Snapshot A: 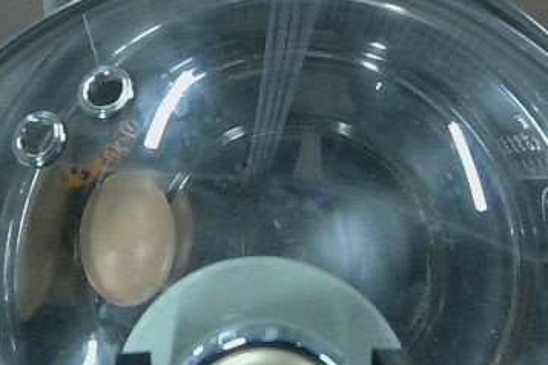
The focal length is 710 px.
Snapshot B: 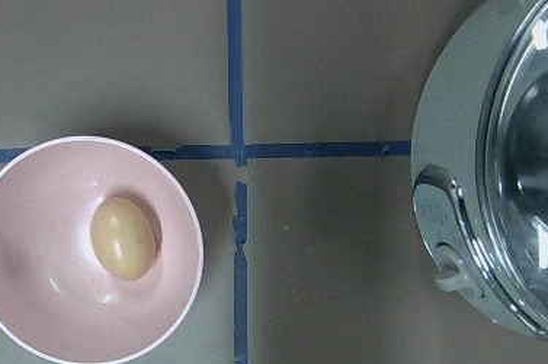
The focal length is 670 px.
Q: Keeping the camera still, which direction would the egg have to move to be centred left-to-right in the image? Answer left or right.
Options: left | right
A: right
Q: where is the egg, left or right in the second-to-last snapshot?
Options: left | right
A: left
